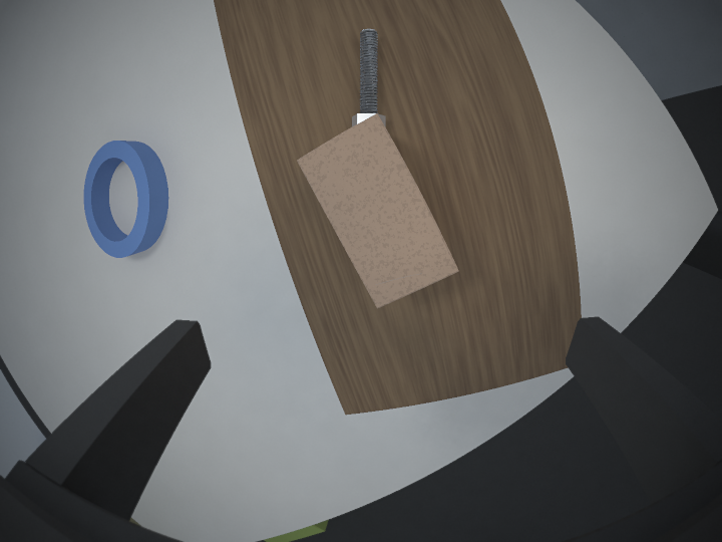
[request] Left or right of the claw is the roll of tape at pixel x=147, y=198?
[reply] left
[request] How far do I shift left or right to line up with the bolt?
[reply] left 0.8 centimetres
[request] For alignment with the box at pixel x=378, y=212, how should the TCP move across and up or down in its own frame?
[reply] left 0.2 centimetres, up 1.6 centimetres
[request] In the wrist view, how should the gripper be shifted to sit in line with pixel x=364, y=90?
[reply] left 1.0 centimetres, up 8.3 centimetres
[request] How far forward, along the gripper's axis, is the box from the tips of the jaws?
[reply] roughly 8.4 centimetres
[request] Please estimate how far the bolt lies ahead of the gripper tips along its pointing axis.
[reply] roughly 14.6 centimetres
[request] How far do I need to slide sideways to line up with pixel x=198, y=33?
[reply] left 15.0 centimetres
